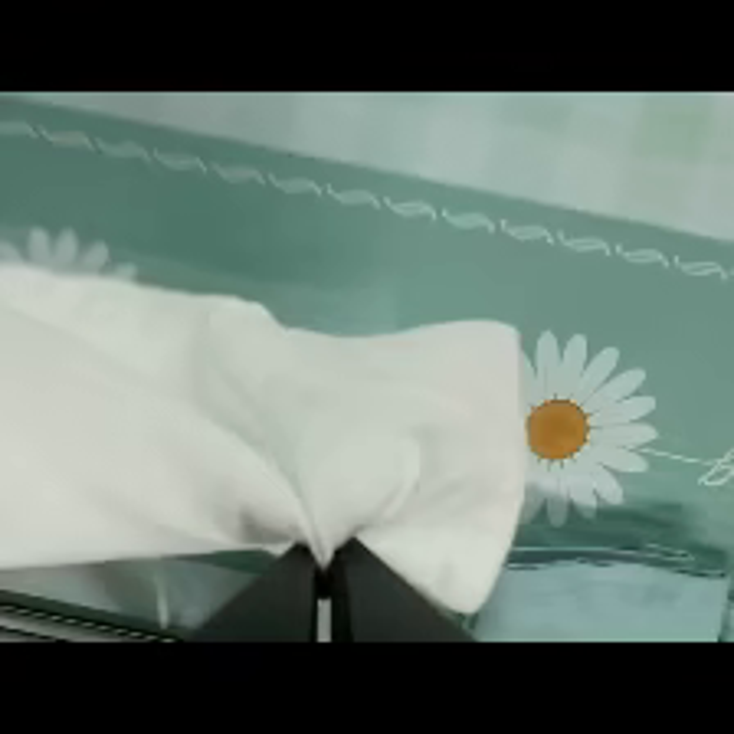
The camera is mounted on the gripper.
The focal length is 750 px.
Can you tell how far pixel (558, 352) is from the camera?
45.4 cm
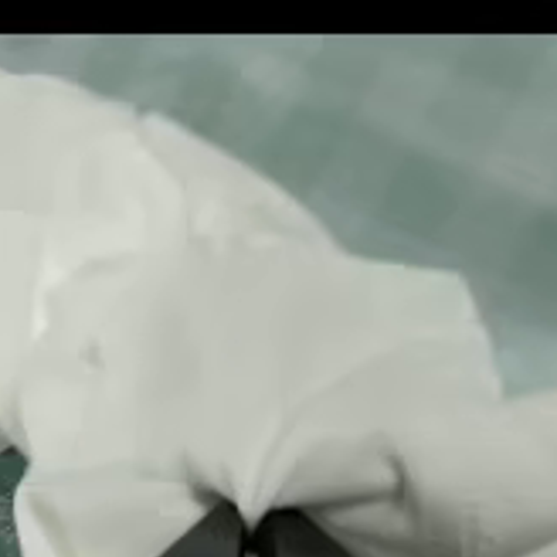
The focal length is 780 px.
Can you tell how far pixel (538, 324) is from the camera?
37.3 cm
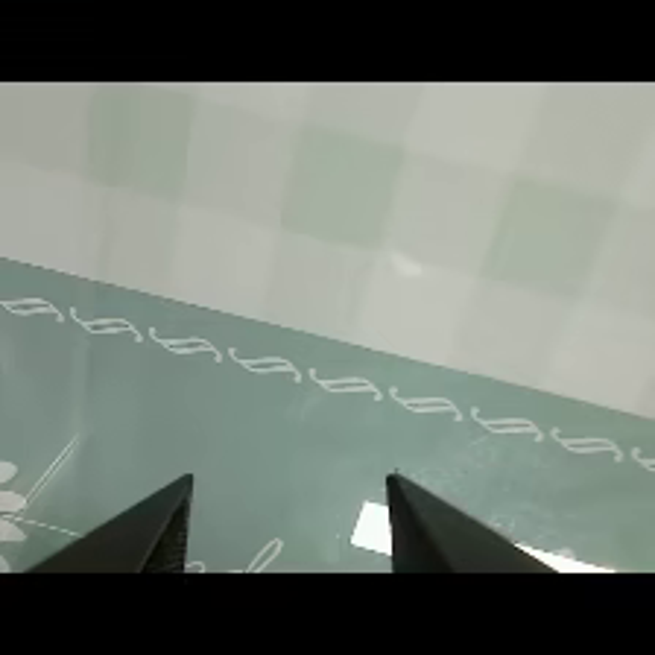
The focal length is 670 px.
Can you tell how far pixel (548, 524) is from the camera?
30.3 cm
